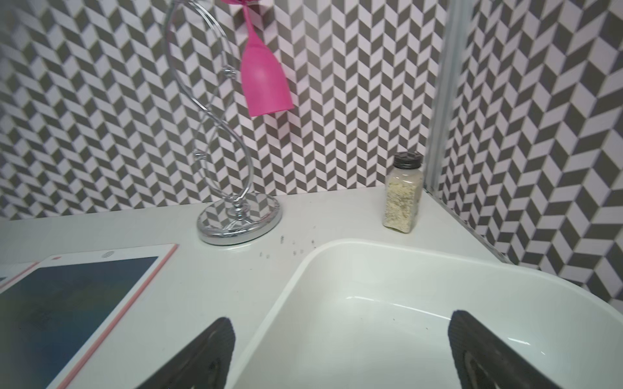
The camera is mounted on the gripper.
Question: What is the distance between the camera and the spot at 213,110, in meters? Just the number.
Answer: 0.456

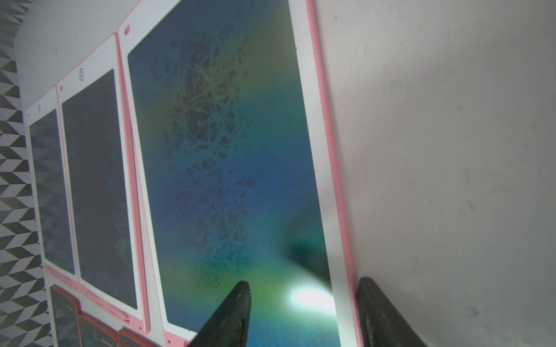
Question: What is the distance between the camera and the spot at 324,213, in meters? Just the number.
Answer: 0.099

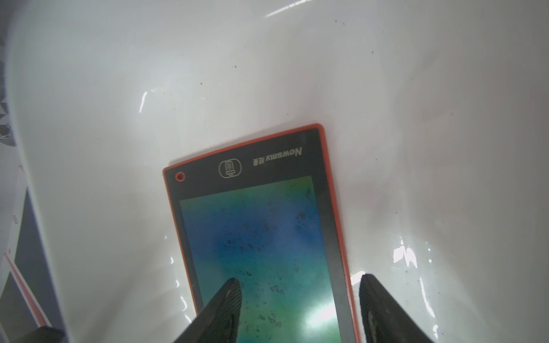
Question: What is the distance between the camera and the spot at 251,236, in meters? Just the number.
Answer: 0.135

